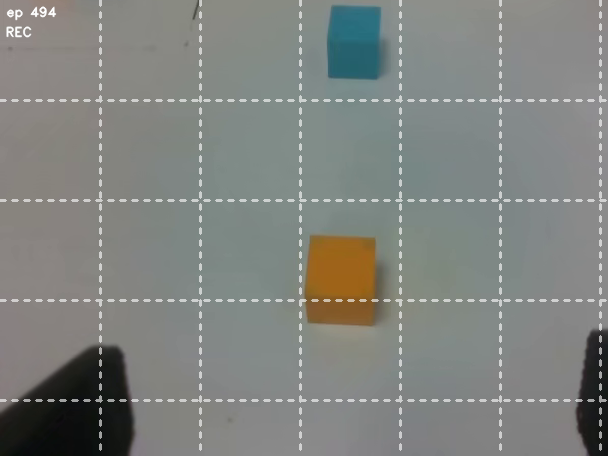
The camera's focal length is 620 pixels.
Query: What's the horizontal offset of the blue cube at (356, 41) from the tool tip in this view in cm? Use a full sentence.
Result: Lining my fingers up with the blue cube at (356, 41) takes a sideways move of 3.1 centimetres right.
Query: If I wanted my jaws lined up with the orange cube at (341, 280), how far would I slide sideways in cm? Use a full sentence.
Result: Laterally, the orange cube at (341, 280) lies away from the gripper tips by 1.2 centimetres right.
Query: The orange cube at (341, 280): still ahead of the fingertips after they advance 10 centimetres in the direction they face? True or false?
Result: true
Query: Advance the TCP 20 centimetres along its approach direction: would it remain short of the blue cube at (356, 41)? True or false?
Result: true
